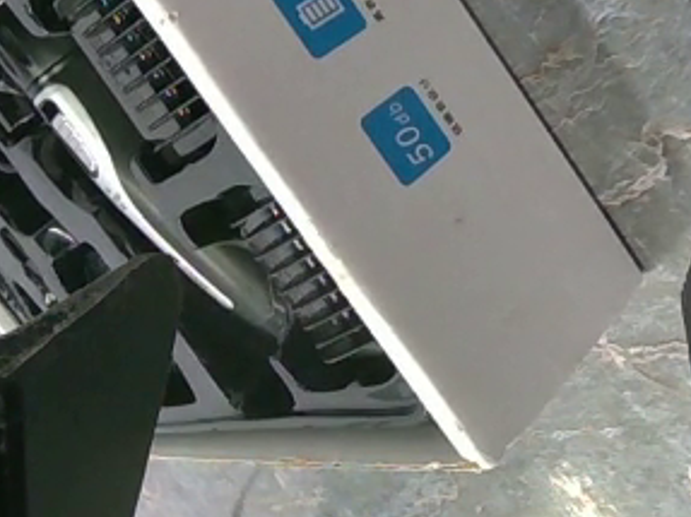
What's the distance from my viewpoint to the spot at pixel [116, 246] (cm)? Leave out the unit. 27.5
Quick one: depth of the spot at pixel [535, 66] (cm)? Leave out the unit. 19.0
From the viewpoint of this shot, is the spot at pixel [422, 436] under 49 cm away? True or false? true
How far from the camera would you say the spot at pixel [376, 280] is (cm)? Leave out the unit. 17.0
What distance is the spot at pixel [629, 501] from the camera at (cm)? Leave out the unit. 26.8
What's the distance to the spot at pixel [302, 99] from the camera position (cm)? Leave out the unit. 16.9
